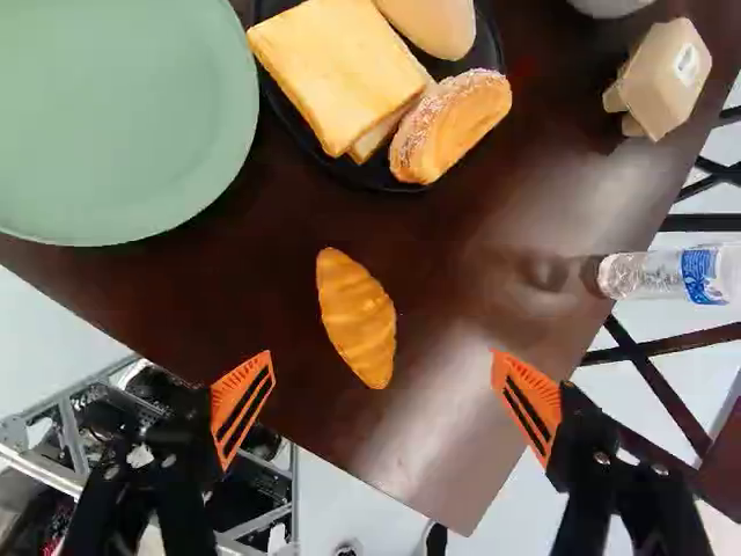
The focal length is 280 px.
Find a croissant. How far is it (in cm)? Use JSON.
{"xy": [357, 319], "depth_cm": 24.2}
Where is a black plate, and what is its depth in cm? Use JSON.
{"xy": [335, 165], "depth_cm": 26.1}
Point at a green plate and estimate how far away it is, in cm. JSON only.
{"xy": [116, 116], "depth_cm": 21.6}
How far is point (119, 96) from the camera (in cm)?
21.6
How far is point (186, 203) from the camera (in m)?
0.226
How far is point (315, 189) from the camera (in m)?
0.269
